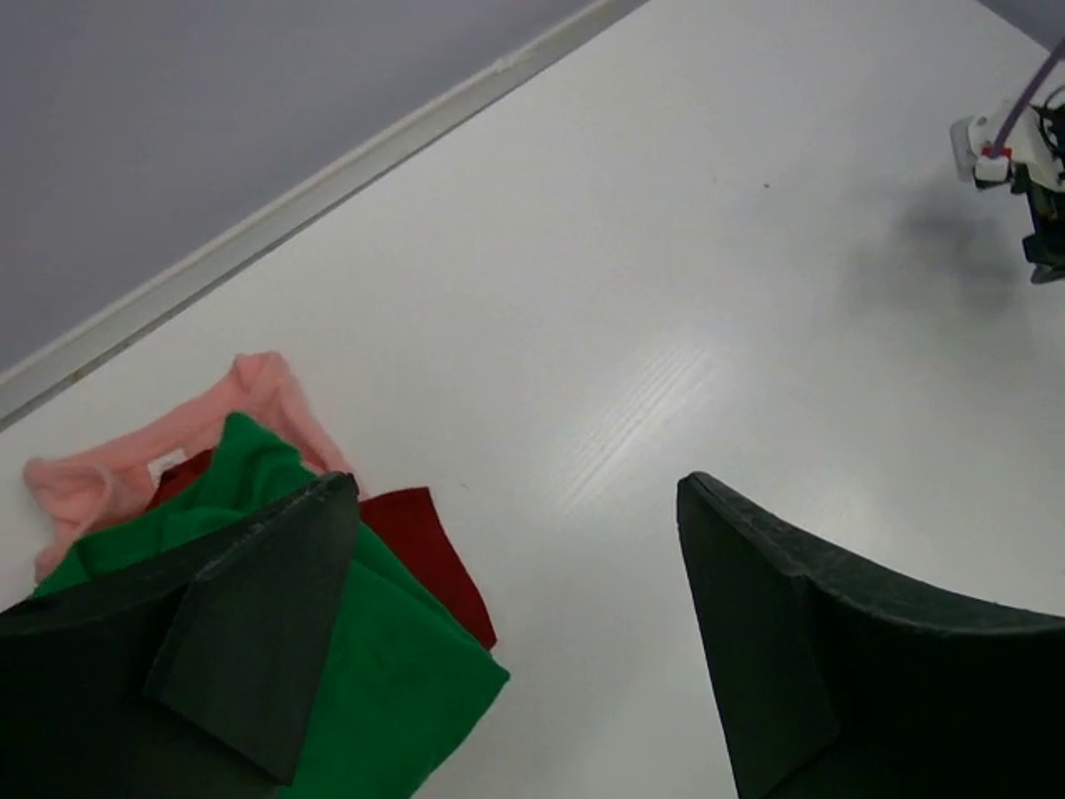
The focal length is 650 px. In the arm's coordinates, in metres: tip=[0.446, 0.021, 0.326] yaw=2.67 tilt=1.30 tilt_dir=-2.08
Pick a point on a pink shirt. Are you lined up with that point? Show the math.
Pink shirt: at (133, 468)
Spot straight below the gripper: (480, 613)
Offset right in the image ≈ -0.236 m
Offset up in the image ≈ 0.092 m
Image right, in the arm's axes = (cos(yaw), sin(yaw)) = (cos(2.67), sin(2.67)) = (-0.891, 0.454)
Image up, in the arm's axes = (-sin(yaw), cos(yaw)) = (-0.454, -0.891)
Move = offset right × image right + offset up × image up = -0.236 × (-0.891, 0.454) + 0.092 × (-0.454, -0.891) = (0.169, -0.189) m
Target = tip + move = (0.446, 0.021) + (0.169, -0.189) = (0.615, -0.168) m
Length of the move = √(0.169² + (-0.189)²) = 0.254 m
Lined up (within 0.02 m)? 0.254 ≥ 0.02, so no
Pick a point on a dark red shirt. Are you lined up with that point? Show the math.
Dark red shirt: at (430, 543)
Spot straight below the gripper: (480, 613)
Offset right in the image ≈ -0.034 m
Offset up in the image ≈ 0.045 m
Image right, in the arm's axes = (cos(yaw), sin(yaw)) = (cos(2.67), sin(2.67)) = (-0.891, 0.454)
Image up, in the arm's axes = (-sin(yaw), cos(yaw)) = (-0.454, -0.891)
Move = offset right × image right + offset up × image up = -0.034 × (-0.891, 0.454) + 0.045 × (-0.454, -0.891) = (0.010, -0.056) m
Target = tip + move = (0.446, 0.021) + (0.010, -0.056) = (0.456, -0.035) m
Length of the move = √(0.010² + (-0.056)²) = 0.057 m
Lined up (within 0.02 m)? 0.057 ≥ 0.02, so no
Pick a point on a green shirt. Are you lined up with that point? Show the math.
Green shirt: at (390, 698)
Spot straight below the gripper: (480, 613)
Offset right in the image ≈ -0.049 m
Offset up in the image ≈ -0.050 m
Image right, in the arm's axes = (cos(yaw), sin(yaw)) = (cos(2.67), sin(2.67)) = (-0.891, 0.454)
Image up, in the arm's axes = (-sin(yaw), cos(yaw)) = (-0.454, -0.891)
Move = offset right × image right + offset up × image up = -0.049 × (-0.891, 0.454) + (-0.050) × (-0.454, -0.891) = (0.066, 0.022) m
Target = tip + move = (0.446, 0.021) + (0.066, 0.022) = (0.512, 0.043) m
Length of the move = √(0.066² + 0.022²) = 0.070 m
Lined up (within 0.02 m)? 0.070 ≥ 0.02, so no
